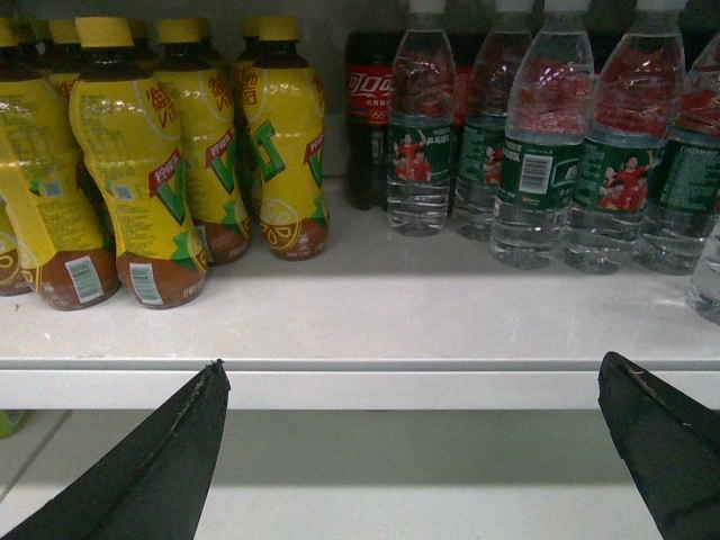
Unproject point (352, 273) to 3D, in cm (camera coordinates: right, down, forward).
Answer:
(-1.5, -0.7, 41.2)

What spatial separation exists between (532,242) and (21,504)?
605mm

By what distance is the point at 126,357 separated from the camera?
0.31 meters

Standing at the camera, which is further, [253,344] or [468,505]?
[468,505]

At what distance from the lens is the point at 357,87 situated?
464mm

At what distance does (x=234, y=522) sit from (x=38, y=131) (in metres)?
0.41

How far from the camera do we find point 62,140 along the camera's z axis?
0.31 meters

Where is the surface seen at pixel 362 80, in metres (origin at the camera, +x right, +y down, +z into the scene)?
(-0.007, -0.206, 0.457)

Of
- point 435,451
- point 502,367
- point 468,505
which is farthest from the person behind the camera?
point 435,451

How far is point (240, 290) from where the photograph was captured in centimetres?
38.6

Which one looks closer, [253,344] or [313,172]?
[253,344]

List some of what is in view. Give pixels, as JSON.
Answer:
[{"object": "waters", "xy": [540, 146]}]

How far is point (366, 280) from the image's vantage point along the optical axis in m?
0.40

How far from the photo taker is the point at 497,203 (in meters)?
0.41

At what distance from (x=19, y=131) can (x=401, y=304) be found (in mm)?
291

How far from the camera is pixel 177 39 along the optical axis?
0.34 metres

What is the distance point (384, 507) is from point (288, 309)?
0.886ft

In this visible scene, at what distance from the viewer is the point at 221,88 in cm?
35.5
